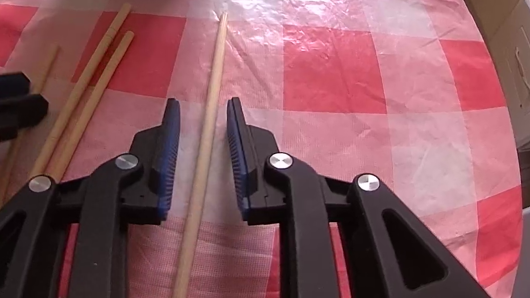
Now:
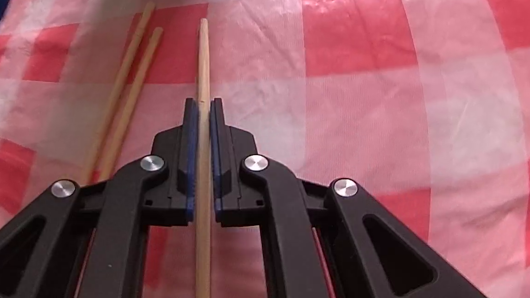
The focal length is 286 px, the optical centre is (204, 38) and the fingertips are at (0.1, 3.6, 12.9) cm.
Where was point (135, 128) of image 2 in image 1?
[92, 135]
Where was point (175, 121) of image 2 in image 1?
[154, 122]
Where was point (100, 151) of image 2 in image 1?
[52, 154]
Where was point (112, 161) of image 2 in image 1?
[64, 166]
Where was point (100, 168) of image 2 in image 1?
[50, 171]
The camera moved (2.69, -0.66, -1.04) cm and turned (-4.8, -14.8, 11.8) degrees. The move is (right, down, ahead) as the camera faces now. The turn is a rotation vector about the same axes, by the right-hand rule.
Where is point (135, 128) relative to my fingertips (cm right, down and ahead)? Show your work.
Same point in image 1: (92, 135)
Lens distortion: too large to triangulate
Depth by eye ≈ 14.9 cm
Right of the camera ≈ -3.8 cm
Down from the camera ≈ 5.0 cm
Offset = (right, down, depth) − fingertips = (-3.8, 5.0, 14.9) − (0.1, 3.6, 12.9) = (-3.9, 1.4, 2.0) cm
Between the fingers? no
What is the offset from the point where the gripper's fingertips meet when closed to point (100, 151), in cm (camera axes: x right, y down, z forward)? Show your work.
Same point in image 1: (52, 154)
Lens distortion: too large to triangulate
Depth by eye ≈ 14.9 cm
Right of the camera ≈ -6.0 cm
Down from the camera ≈ 6.6 cm
Offset = (right, down, depth) − fingertips = (-6.0, 6.6, 14.9) − (0.1, 3.6, 12.9) = (-6.1, 3.0, 2.0) cm
Between the fingers? no
